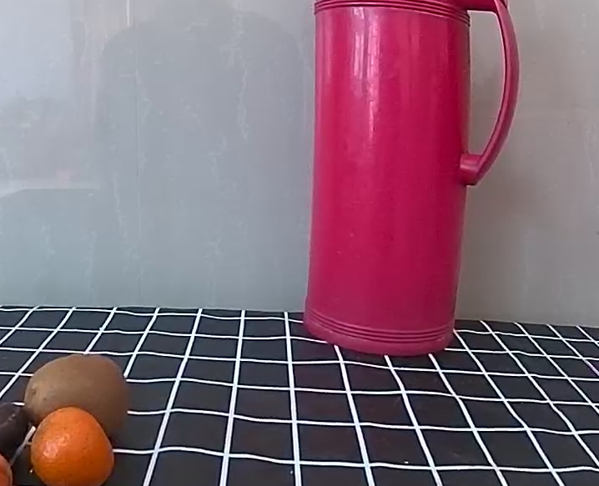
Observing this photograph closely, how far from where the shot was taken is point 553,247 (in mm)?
617

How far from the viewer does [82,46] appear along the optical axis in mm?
552

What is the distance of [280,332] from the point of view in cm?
52.4

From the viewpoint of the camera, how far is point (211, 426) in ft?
1.158

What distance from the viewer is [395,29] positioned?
18.05 inches

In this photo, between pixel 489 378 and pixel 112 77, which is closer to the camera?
pixel 489 378

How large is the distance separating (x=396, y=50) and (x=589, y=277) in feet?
1.098

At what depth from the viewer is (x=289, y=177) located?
0.588 m

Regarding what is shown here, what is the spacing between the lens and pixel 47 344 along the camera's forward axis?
0.461 meters

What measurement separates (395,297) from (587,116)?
312 mm

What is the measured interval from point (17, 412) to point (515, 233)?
1.642ft

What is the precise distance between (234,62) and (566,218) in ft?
1.190

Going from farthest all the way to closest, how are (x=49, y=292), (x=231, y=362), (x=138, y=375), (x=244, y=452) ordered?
(x=49, y=292) > (x=231, y=362) > (x=138, y=375) > (x=244, y=452)

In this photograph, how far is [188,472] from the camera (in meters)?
0.302

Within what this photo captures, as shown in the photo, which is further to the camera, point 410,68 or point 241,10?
point 241,10

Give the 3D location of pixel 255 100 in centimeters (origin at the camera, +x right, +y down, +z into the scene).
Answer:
(-3.6, -13.4, 57.4)

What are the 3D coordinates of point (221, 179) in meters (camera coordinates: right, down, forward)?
(-0.072, -0.060, 0.584)

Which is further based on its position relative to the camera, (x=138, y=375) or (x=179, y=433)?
(x=138, y=375)

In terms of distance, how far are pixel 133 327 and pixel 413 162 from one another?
0.269 metres

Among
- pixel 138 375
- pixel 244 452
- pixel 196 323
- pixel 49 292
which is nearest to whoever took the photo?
pixel 244 452

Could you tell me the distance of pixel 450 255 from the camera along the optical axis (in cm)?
50.2

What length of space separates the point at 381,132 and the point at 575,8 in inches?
11.94

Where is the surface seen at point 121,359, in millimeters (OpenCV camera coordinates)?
(-131, 85, 441)
